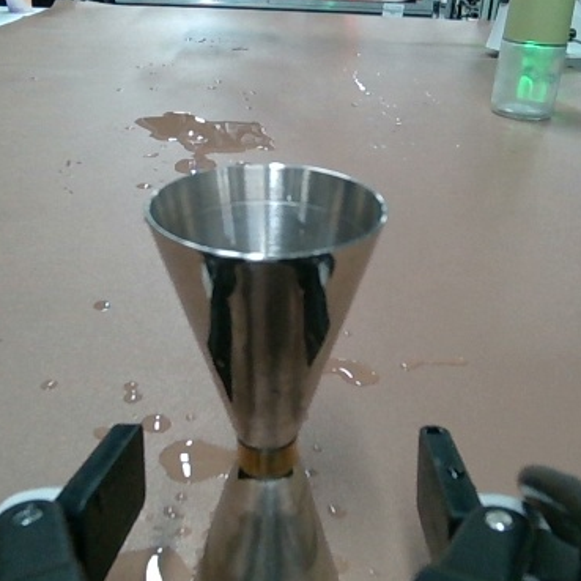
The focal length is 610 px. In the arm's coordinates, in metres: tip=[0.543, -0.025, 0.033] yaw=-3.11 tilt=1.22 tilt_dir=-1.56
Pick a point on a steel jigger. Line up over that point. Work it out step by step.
Steel jigger: pixel (255, 273)
Going straight down, the gripper lands at: (279, 470)
Gap right in the image: about -0.003 m
Gap up in the image: about -0.031 m, ignoring height (the point only appears above the landing spot because of the viewpoint)
Image right, in the arm's axes = (cos(yaw), sin(yaw)) = (cos(-3.11), sin(-3.11)) = (-1.000, -0.032)
Image up, in the arm's axes = (-sin(yaw), cos(yaw)) = (0.032, -1.000)
Move = gap right * image right + gap up * image up = -0.003 * (-1.000, -0.032) + (-0.031) * (0.032, -1.000) = (0.002, 0.031) m
Goal = tip + move = (0.543, -0.025) + (0.002, 0.031) = (0.545, 0.006) m
Distance to move = sqrt(0.002^2 + 0.031^2) = 0.031 m
Lined up before the move (within 0.02 m)? 0.031 >= 0.02, so no
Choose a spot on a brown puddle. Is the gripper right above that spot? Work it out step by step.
Brown puddle: pixel (221, 137)
Going straight down, the gripper lands at: (279, 470)
Gap right in the image: about -0.077 m
Gap up in the image: about 0.437 m
Image right, in the arm's axes = (cos(yaw), sin(yaw)) = (cos(-3.11), sin(-3.11)) = (-1.000, -0.032)
Image up, in the arm's axes = (-sin(yaw), cos(yaw)) = (0.032, -1.000)
Move = gap right * image right + gap up * image up = -0.077 * (-1.000, -0.032) + 0.437 * (0.032, -1.000) = (0.091, -0.435) m
Goal = tip + move = (0.543, -0.025) + (0.091, -0.435) = (0.634, -0.460) m
Distance to move = sqrt(0.091^2 + (-0.435)^2) = 0.444 m
Lined up (within 0.02 m)? 0.444 >= 0.02, so no
